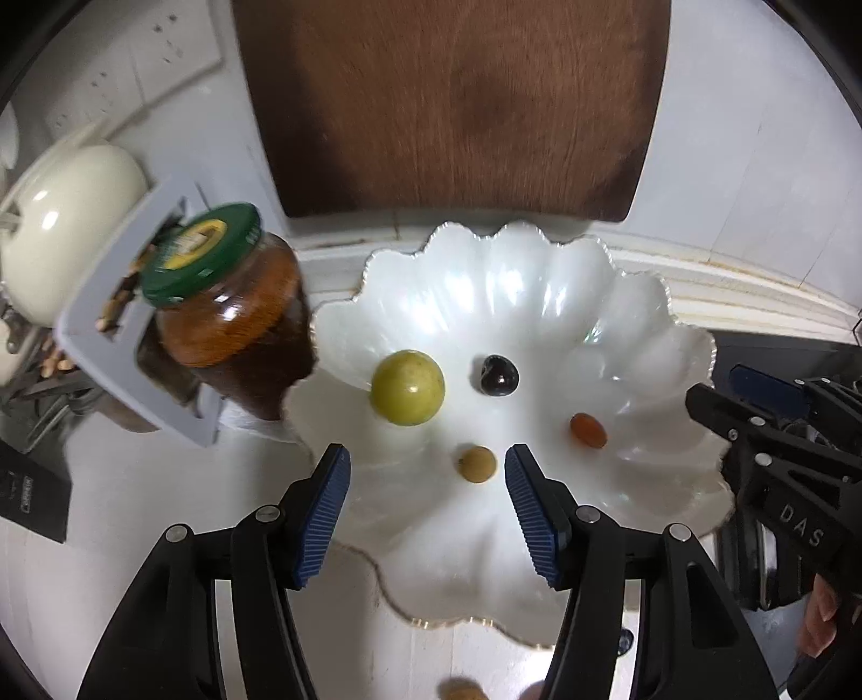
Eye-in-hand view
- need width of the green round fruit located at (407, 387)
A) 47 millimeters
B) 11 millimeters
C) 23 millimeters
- A
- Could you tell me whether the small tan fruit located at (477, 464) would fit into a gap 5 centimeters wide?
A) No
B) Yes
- B
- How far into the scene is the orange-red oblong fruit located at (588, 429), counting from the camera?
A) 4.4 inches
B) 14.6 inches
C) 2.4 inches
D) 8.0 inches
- D
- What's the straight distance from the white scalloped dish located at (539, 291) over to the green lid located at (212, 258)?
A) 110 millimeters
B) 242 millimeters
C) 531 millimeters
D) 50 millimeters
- B
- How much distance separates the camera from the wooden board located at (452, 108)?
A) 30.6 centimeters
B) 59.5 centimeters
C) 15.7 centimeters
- C
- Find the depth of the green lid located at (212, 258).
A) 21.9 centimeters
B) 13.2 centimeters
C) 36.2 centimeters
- B
